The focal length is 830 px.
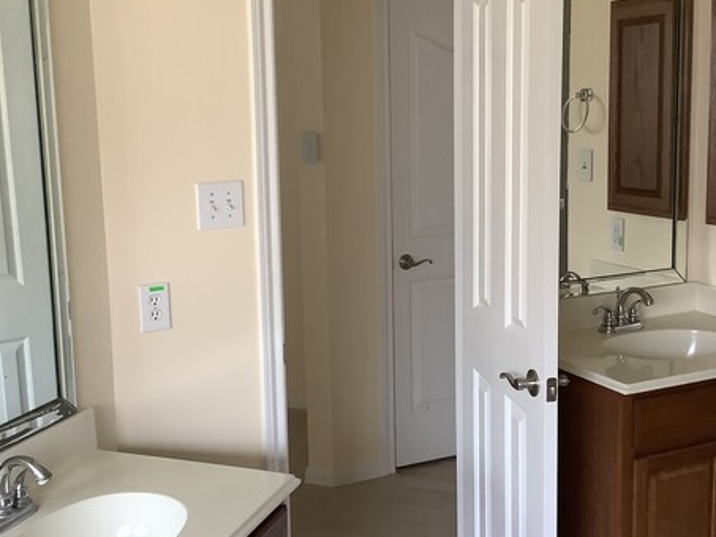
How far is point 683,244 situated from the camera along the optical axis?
286cm

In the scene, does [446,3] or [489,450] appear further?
[446,3]

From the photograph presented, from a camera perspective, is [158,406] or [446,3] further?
[446,3]

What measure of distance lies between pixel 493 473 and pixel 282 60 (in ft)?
7.82

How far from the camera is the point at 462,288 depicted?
8.38 feet

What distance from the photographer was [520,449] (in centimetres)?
222

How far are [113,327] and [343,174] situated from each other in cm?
162

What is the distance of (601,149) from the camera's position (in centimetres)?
276

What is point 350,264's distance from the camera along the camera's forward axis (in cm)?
356

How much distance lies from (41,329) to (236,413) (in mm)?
575

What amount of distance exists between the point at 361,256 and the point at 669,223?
50.4 inches

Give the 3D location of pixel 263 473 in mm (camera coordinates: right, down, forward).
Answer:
(-213, 459, 1888)

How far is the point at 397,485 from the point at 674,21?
2.19m

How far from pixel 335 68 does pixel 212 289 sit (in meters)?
1.56

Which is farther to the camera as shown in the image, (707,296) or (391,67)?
(391,67)

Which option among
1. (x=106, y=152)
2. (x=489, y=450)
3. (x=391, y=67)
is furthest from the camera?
(x=391, y=67)

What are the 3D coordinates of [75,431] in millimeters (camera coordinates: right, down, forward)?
(-664, 383, 1969)

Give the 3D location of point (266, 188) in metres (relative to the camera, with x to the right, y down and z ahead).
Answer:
(-0.24, -0.21, 2.17)

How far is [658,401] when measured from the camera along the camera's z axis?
2200 mm

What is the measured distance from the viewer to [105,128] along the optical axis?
2.01 meters

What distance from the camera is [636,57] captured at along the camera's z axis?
2725 mm

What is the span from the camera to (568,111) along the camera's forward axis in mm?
2682

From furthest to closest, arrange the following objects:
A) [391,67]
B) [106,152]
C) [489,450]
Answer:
[391,67], [489,450], [106,152]
